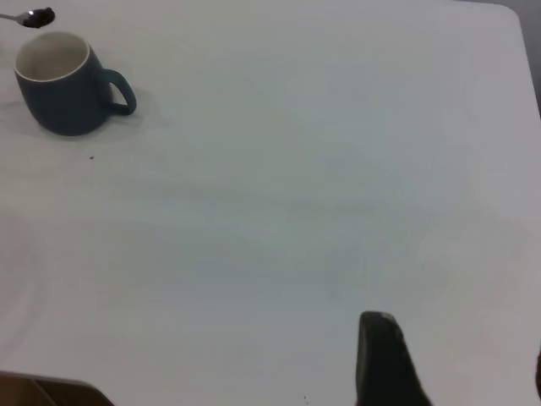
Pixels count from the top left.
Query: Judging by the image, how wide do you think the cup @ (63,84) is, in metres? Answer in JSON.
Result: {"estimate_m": 0.090}
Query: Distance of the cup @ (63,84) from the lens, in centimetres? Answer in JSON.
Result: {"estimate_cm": 54.0}
